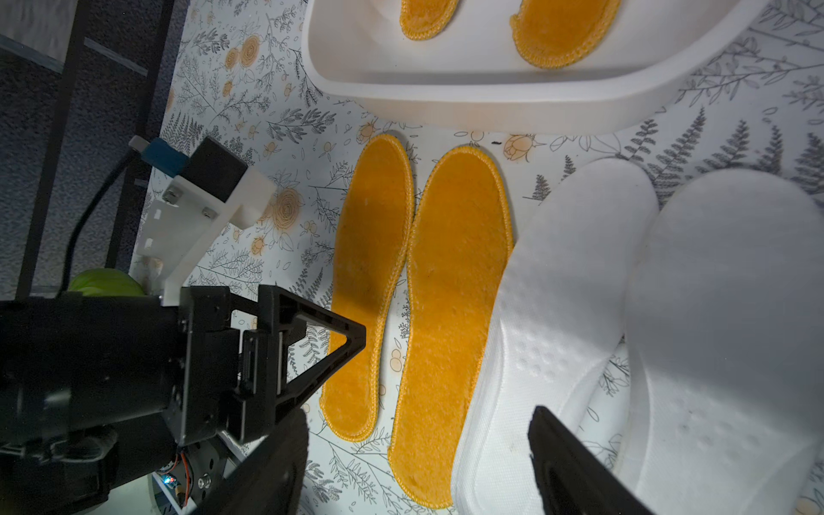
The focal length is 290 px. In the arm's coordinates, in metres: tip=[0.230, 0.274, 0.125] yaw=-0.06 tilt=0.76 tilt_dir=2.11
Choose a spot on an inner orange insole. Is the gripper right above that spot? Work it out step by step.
Inner orange insole: pixel (559, 29)
Where the gripper would land: (494, 365)
Error right in the image ≈ 0.049 m
Error up in the image ≈ 0.203 m
Image right, in the arm's axes = (cos(yaw), sin(yaw)) = (cos(-0.06), sin(-0.06)) = (0.998, -0.060)
Image up, in the arm's axes = (-sin(yaw), cos(yaw)) = (0.060, 0.998)
Move = error right * image right + error up * image up = 0.049 * (0.998, -0.060) + 0.203 * (0.060, 0.998) = (0.061, 0.200) m
New position = tip + move = (0.230, 0.274) + (0.061, 0.200) = (0.291, 0.474) m
Distance to move = sqrt(0.061^2 + 0.200^2) = 0.209 m
Lined up (within 0.02 m)? 0.209 >= 0.02, so no
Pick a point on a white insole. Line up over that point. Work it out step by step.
White insole: pixel (556, 328)
Where the gripper would land: (494, 365)
Error right in the image ≈ 0.037 m
Error up in the image ≈ 0.024 m
Image right, in the arm's axes = (cos(yaw), sin(yaw)) = (cos(-0.06), sin(-0.06)) = (0.998, -0.060)
Image up, in the arm's axes = (-sin(yaw), cos(yaw)) = (0.060, 0.998)
Move = error right * image right + error up * image up = 0.037 * (0.998, -0.060) + 0.024 * (0.060, 0.998) = (0.038, 0.022) m
New position = tip + move = (0.230, 0.274) + (0.038, 0.022) = (0.268, 0.296) m
Distance to move = sqrt(0.038^2 + 0.022^2) = 0.044 m
Lined up to begin with (within 0.02 m)? 0.044 >= 0.02, so no
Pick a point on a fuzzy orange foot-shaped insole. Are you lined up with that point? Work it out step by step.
Fuzzy orange foot-shaped insole: pixel (461, 229)
Where the gripper would land: (494, 365)
Error right in the image ≈ -0.021 m
Error up in the image ≈ 0.087 m
Image right, in the arm's axes = (cos(yaw), sin(yaw)) = (cos(-0.06), sin(-0.06)) = (0.998, -0.060)
Image up, in the arm's axes = (-sin(yaw), cos(yaw)) = (0.060, 0.998)
Move = error right * image right + error up * image up = -0.021 * (0.998, -0.060) + 0.087 * (0.060, 0.998) = (-0.016, 0.088) m
New position = tip + move = (0.230, 0.274) + (-0.016, 0.088) = (0.214, 0.362) m
Distance to move = sqrt((-0.016)^2 + 0.088^2) = 0.089 m
Lined up (within 0.02 m)? 0.089 >= 0.02, so no
